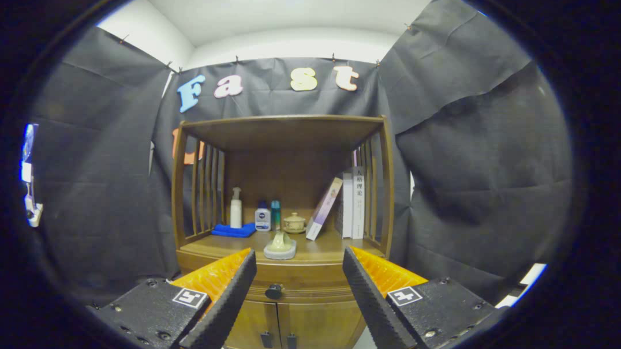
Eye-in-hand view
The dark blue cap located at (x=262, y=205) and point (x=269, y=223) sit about 3.2 inches from each other.
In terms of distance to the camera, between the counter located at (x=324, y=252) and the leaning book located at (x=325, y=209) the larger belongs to the leaning book.
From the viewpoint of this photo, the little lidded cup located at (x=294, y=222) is 26.0 inches away.
